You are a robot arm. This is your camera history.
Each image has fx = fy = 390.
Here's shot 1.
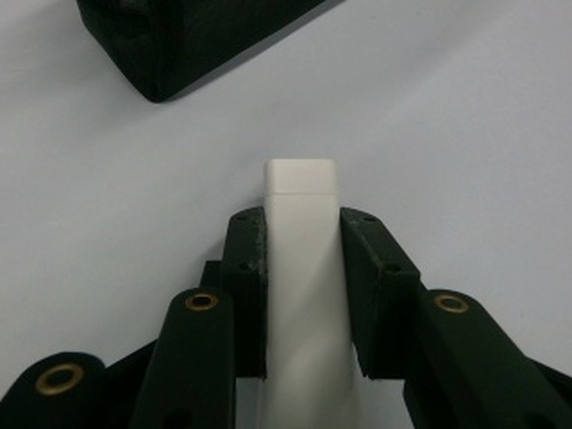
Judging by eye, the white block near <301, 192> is 0.104 m from the camera.
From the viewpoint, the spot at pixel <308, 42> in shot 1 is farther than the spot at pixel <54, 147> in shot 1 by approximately 0.030 m.
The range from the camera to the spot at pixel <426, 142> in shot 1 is 0.141 m.
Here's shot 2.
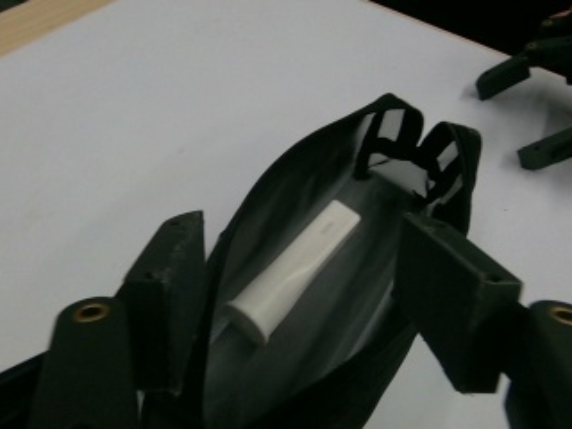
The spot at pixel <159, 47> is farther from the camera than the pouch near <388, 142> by 0.084 m.
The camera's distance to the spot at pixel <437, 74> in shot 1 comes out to 0.157 m.
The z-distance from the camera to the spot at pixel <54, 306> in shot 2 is 0.191 m.
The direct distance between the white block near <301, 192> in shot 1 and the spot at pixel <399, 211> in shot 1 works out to 0.041 m.
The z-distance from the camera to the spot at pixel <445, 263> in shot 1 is 0.121 m.
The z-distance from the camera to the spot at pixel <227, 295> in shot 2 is 0.189 m.
